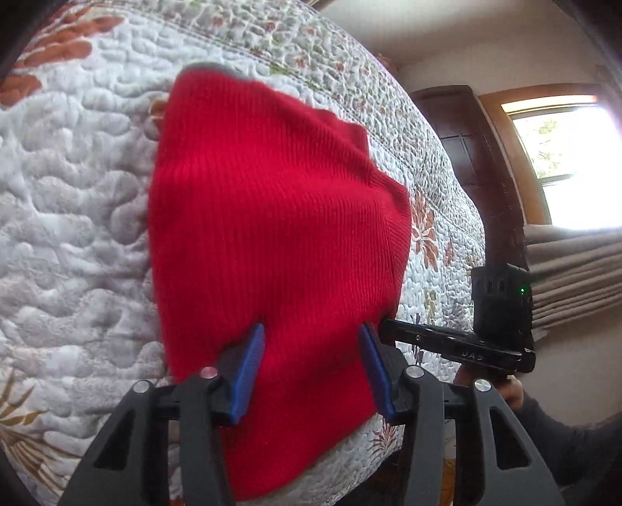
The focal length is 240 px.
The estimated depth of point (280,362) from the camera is 4.7in.
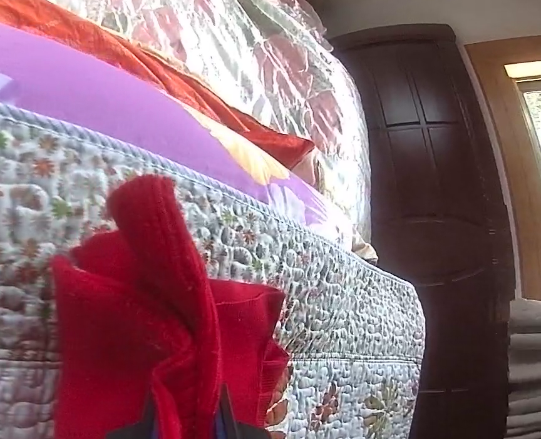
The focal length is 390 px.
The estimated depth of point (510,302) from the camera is 41.6in.
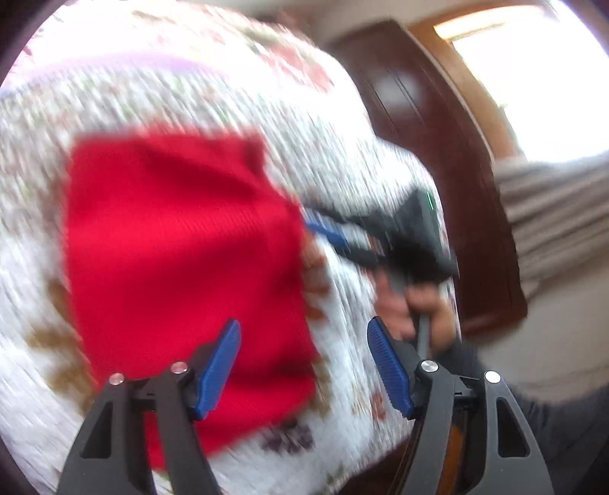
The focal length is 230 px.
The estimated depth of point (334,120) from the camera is 12.4in.
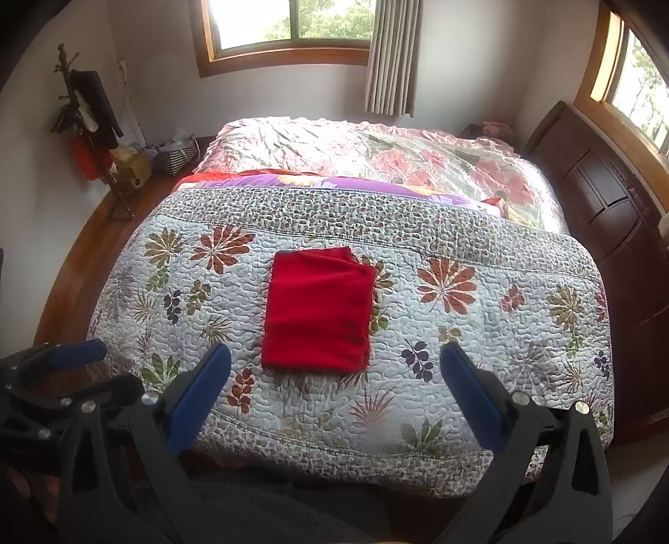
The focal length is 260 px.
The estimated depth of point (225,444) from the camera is 16.8in.
